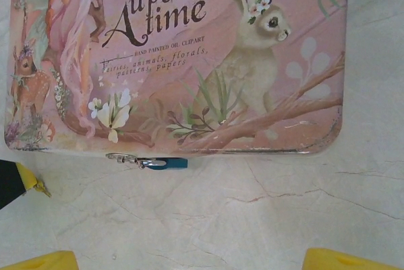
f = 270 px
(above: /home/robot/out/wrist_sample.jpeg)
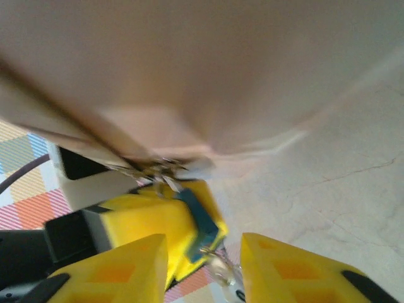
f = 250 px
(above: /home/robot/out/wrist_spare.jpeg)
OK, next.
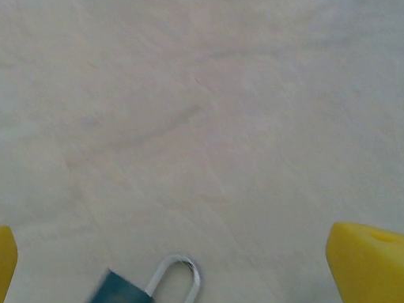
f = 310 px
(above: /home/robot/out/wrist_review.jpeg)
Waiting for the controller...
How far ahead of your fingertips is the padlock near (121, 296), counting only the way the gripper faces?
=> 0.018 meters
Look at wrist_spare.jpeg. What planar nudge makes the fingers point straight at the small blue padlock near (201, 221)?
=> left 0.001 meters and up 0.003 meters
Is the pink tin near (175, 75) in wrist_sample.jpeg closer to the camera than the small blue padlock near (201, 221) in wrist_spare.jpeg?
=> no
